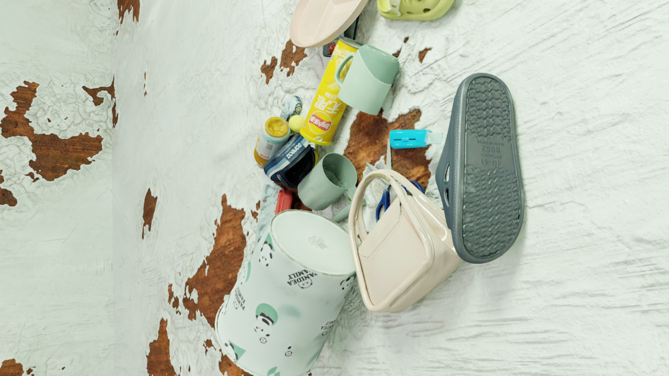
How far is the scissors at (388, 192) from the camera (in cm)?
87.0
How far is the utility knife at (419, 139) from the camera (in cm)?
78.0
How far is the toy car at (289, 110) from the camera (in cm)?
114.8
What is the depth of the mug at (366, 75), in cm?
88.3
